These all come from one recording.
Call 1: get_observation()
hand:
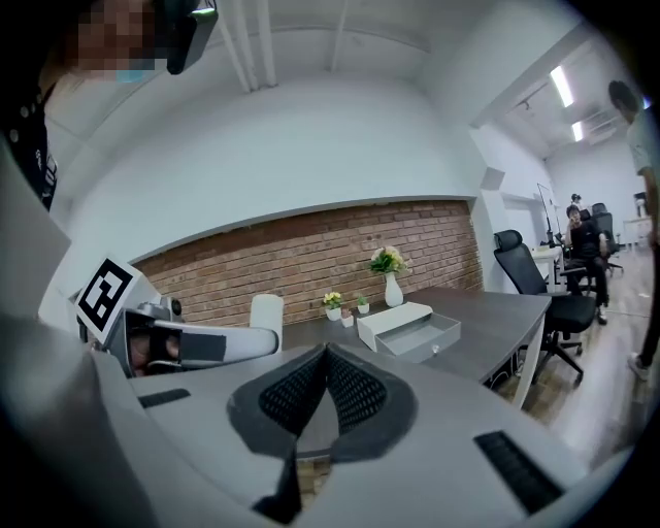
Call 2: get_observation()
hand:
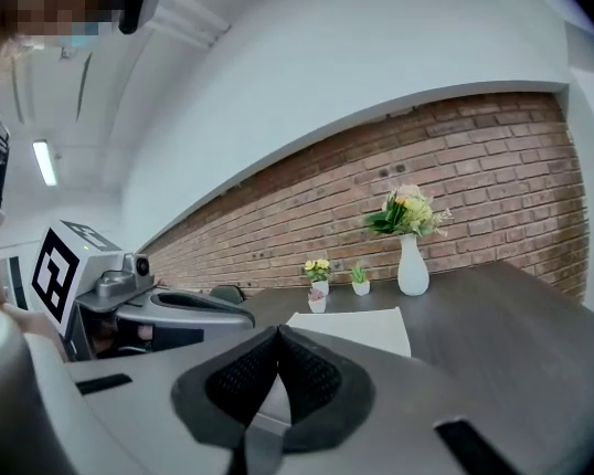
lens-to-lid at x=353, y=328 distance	29.8 centimetres
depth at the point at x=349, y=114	54.8 centimetres
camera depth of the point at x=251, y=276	104.4 centimetres
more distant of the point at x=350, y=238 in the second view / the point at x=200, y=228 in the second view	the point at x=200, y=228 in the second view
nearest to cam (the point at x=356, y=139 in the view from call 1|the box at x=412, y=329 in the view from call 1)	the box at x=412, y=329 in the view from call 1
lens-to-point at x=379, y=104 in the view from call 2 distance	49.8 centimetres
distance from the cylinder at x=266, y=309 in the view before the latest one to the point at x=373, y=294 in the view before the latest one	95.9 centimetres
